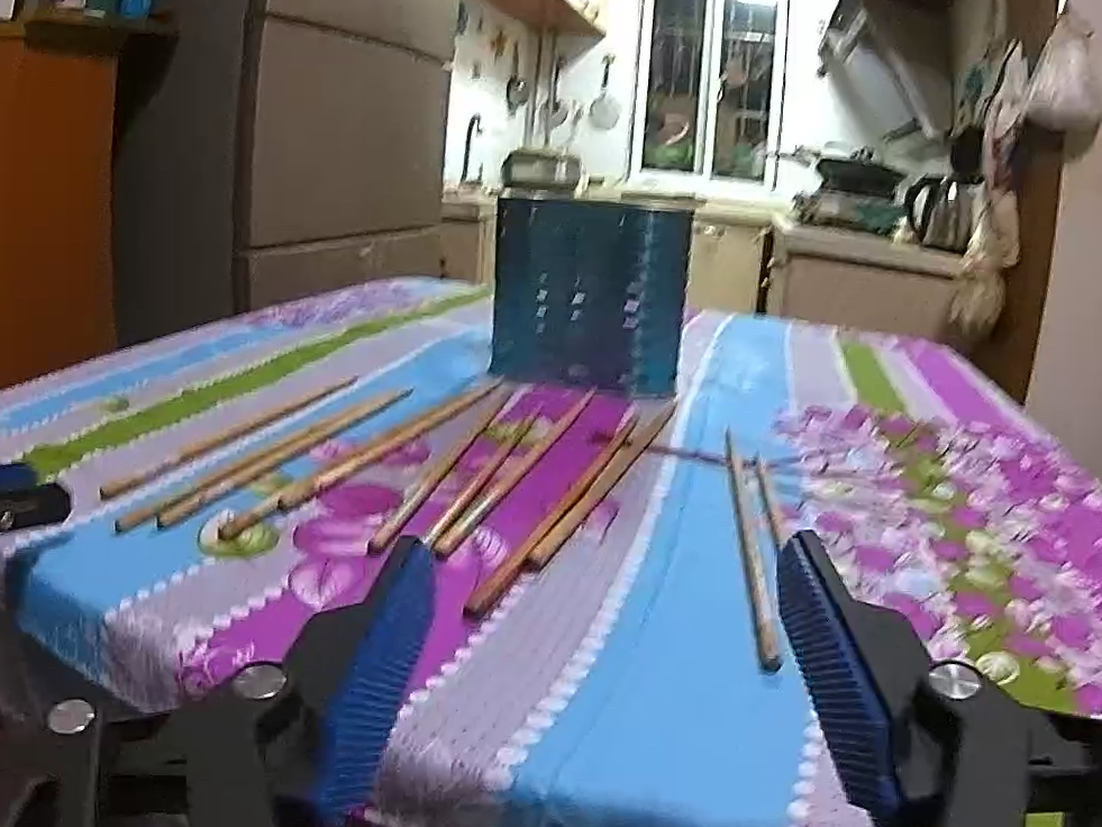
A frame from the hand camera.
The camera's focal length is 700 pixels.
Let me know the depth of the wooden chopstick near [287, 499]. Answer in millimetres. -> The camera is 295 millimetres from the wooden chopstick near [287, 499].
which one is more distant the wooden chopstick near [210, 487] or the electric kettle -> The electric kettle is more distant.
